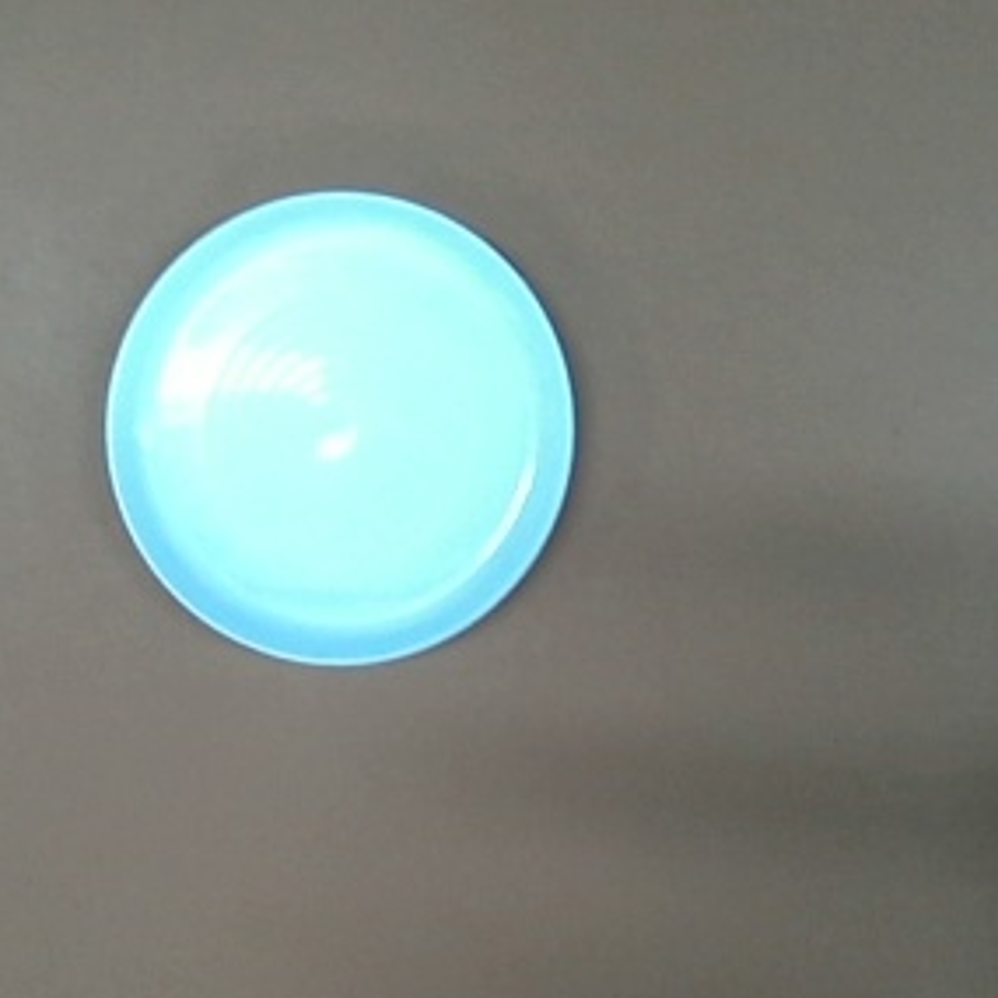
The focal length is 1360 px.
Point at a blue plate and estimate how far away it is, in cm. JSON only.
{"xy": [344, 428], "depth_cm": 54.9}
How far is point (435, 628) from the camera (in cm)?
55.1
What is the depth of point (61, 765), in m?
0.589
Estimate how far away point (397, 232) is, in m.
0.530
